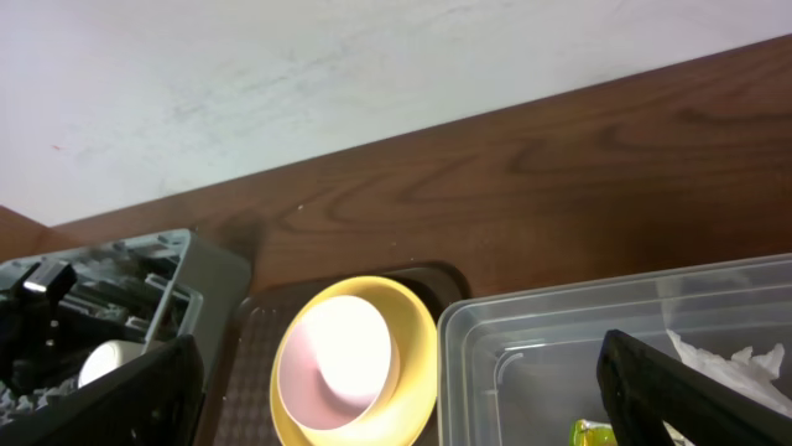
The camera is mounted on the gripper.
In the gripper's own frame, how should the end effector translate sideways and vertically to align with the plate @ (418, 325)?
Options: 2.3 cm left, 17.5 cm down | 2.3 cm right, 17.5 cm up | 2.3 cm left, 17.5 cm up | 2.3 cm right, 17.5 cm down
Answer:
2.3 cm right, 17.5 cm down
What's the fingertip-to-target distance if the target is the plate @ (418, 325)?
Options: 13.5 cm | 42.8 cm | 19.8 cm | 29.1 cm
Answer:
29.1 cm
